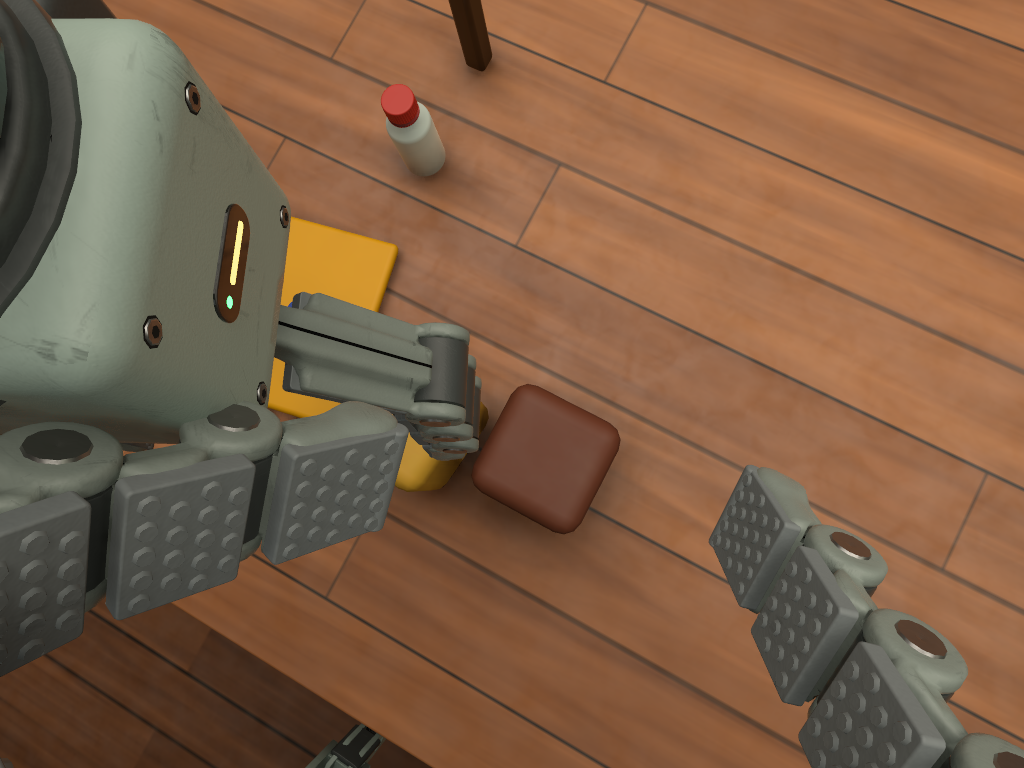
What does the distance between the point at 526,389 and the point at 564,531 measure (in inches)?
4.17

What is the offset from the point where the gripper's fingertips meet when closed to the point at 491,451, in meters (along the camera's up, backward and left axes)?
(-0.035, -0.341, 0.012)

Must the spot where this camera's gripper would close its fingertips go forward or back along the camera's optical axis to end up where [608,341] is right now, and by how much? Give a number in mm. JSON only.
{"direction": "forward", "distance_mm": 453}

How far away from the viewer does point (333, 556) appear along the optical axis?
60.0cm

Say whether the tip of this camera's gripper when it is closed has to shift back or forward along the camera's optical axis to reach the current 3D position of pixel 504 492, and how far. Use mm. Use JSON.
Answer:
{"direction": "forward", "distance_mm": 336}

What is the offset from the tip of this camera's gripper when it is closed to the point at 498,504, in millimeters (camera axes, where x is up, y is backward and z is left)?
(-92, -443, 9)

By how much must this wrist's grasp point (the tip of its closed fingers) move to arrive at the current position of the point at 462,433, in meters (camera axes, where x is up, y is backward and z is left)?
(0.000, -0.036, 0.011)

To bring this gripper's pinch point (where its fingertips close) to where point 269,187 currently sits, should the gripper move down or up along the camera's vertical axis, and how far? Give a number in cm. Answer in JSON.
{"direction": "up", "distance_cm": 4.9}

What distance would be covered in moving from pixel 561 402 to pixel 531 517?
0.086 meters

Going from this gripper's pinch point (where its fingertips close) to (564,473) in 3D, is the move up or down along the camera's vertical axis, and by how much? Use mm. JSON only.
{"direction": "down", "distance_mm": 50}

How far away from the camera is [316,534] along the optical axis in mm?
114

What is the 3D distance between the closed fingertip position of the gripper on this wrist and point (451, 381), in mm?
24

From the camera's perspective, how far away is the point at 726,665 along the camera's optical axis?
1.817 feet

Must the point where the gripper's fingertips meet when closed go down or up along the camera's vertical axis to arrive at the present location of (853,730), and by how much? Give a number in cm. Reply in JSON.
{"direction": "down", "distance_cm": 3.8}

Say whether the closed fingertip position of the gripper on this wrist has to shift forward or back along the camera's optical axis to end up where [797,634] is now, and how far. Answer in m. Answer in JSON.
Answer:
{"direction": "back", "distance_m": 0.030}

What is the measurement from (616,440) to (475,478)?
0.106 m

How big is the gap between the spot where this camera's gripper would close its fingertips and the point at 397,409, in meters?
0.027

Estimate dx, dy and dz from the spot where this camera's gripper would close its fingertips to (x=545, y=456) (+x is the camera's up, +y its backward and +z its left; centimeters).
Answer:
(-3.8, -33.5, -2.7)

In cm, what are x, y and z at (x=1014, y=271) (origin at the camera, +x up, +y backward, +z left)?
(9.6, -57.5, -42.9)

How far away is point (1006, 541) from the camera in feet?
1.789
